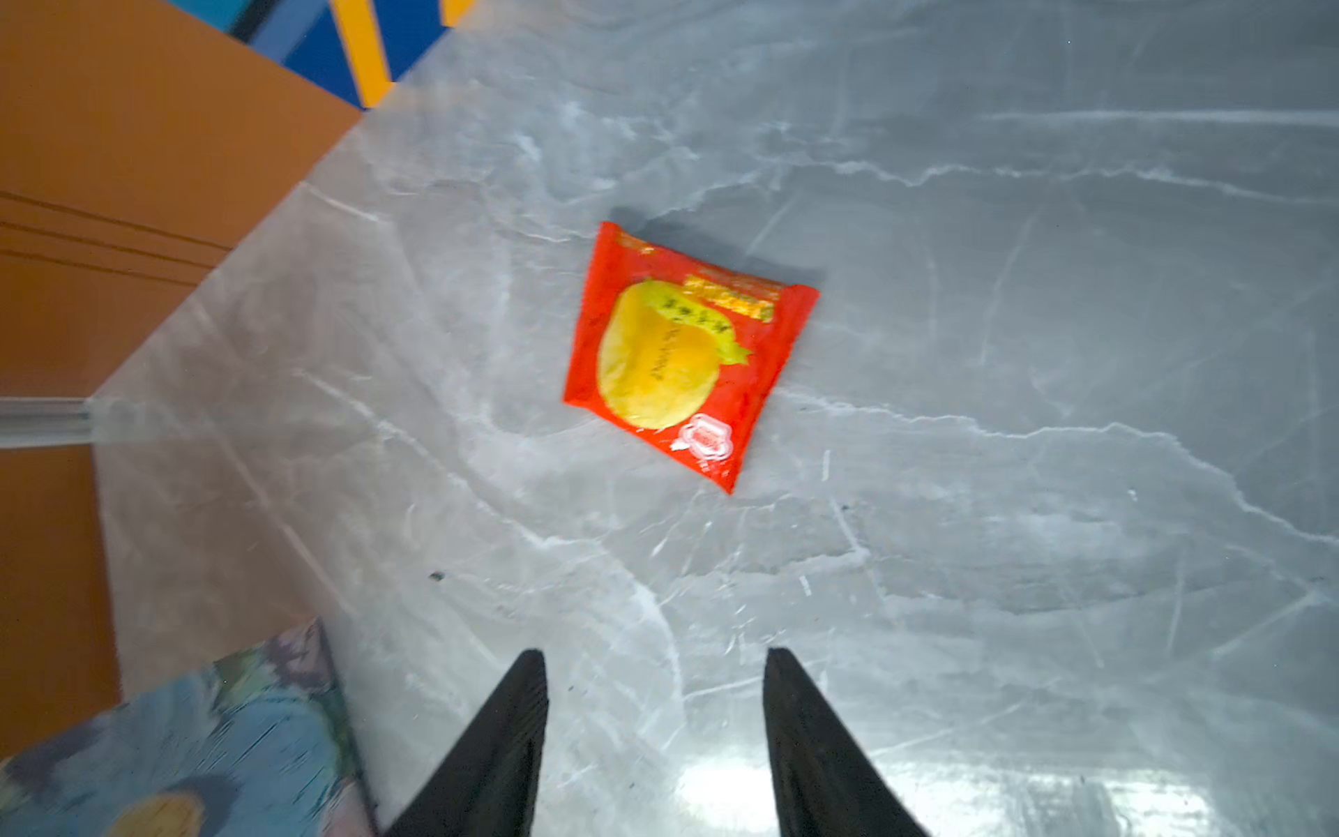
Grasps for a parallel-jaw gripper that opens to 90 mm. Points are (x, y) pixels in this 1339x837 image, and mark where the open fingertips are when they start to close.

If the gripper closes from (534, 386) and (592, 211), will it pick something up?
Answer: No

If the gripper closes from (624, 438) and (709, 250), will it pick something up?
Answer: Yes

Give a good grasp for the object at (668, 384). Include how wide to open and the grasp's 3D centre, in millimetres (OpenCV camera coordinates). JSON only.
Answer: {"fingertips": [[637, 446], [707, 249]], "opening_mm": 90, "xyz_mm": [8, -25, 216]}

